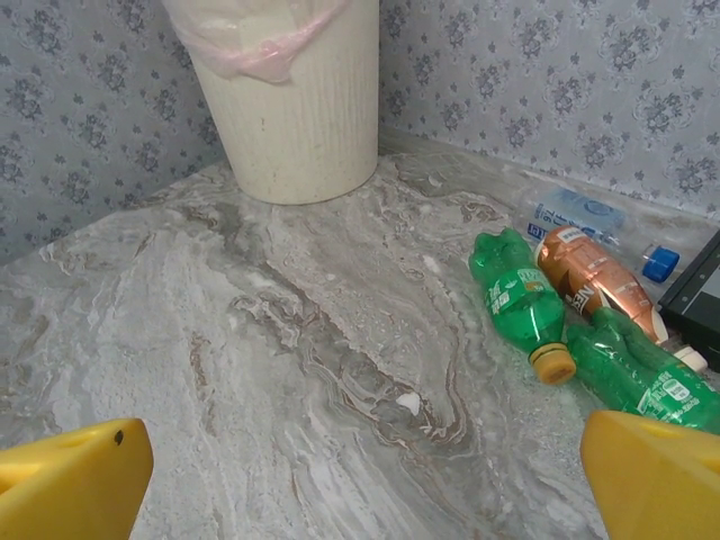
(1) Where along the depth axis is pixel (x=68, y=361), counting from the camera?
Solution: 0.430 m.
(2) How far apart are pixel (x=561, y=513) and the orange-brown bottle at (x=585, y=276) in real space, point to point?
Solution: 0.198 m.
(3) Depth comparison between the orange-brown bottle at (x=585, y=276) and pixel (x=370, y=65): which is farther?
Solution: Pixel (x=370, y=65).
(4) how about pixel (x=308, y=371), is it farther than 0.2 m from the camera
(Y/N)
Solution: Y.
